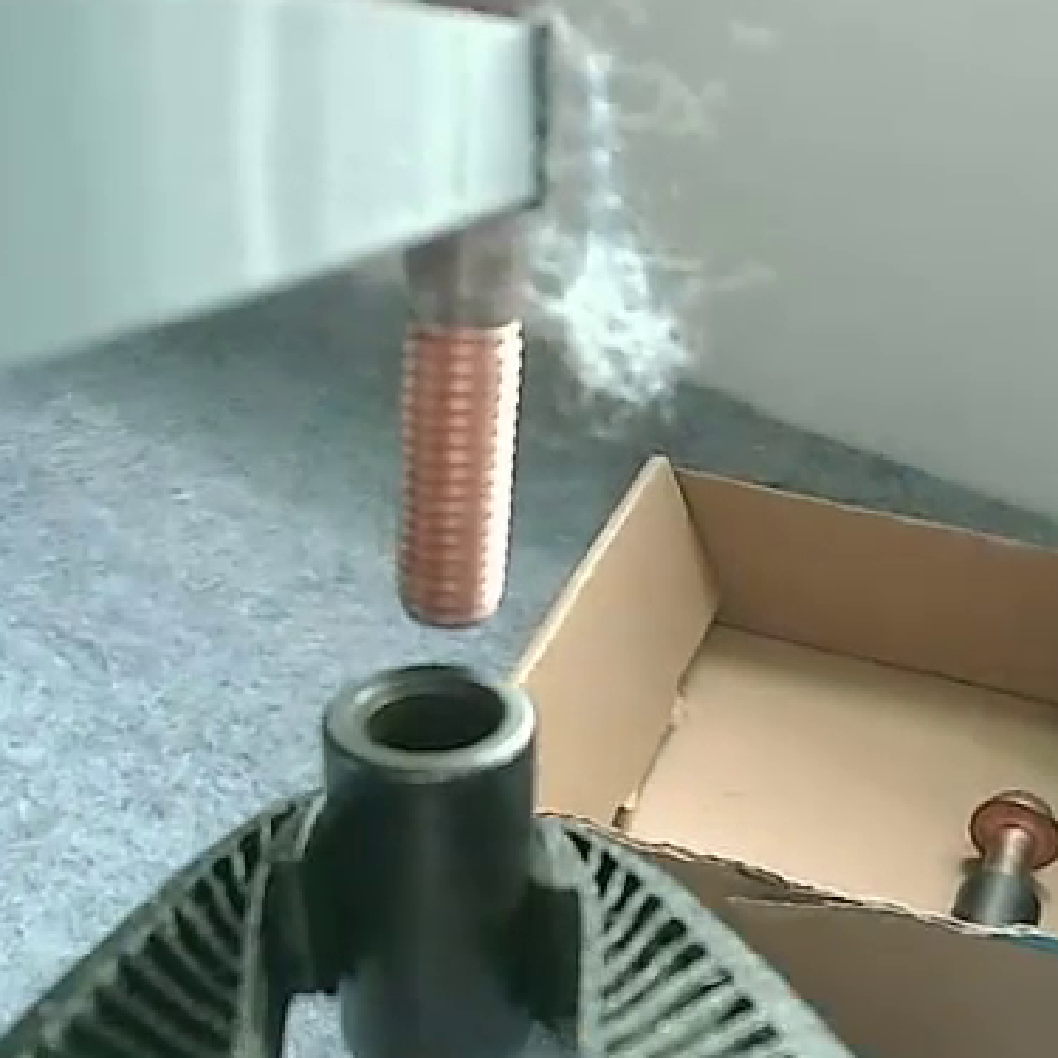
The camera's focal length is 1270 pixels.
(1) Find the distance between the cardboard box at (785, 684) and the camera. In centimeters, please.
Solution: about 36.9cm
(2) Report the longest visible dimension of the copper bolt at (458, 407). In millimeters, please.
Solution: about 27mm
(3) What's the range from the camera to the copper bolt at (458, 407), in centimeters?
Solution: about 10.6cm
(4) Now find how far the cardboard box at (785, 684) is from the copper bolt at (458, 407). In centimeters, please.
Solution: about 27.9cm
